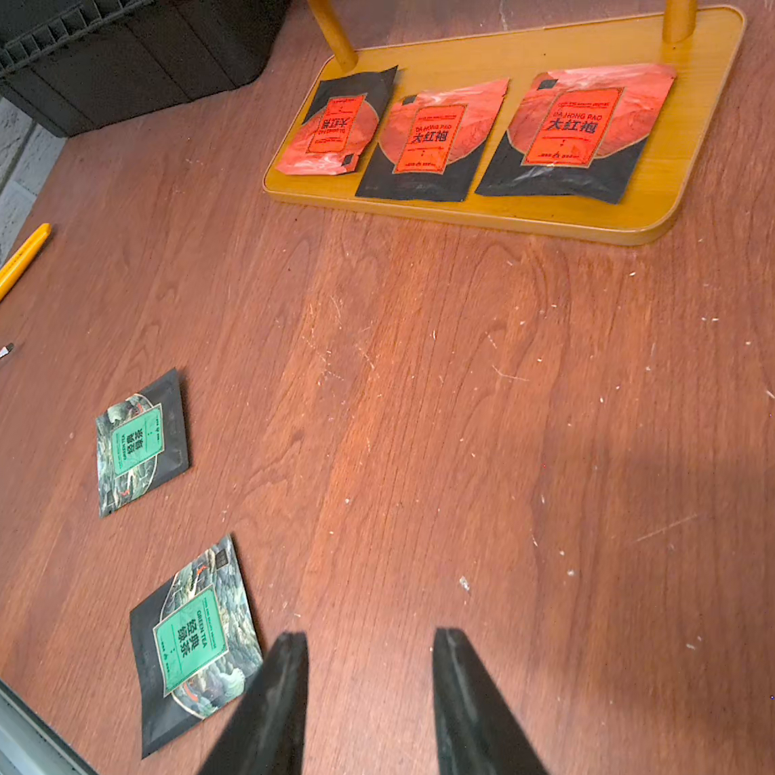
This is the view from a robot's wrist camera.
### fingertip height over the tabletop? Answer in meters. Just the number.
0.128

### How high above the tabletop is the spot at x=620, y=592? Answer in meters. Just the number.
0.000

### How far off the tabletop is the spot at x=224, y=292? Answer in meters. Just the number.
0.000

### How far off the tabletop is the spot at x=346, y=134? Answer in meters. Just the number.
0.017

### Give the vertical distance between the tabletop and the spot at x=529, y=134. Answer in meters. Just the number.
0.015

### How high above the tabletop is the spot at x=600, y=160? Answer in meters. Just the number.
0.016

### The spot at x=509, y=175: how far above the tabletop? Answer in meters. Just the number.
0.015

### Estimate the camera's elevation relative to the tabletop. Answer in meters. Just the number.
0.225

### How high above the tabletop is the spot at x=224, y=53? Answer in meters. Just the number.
0.030

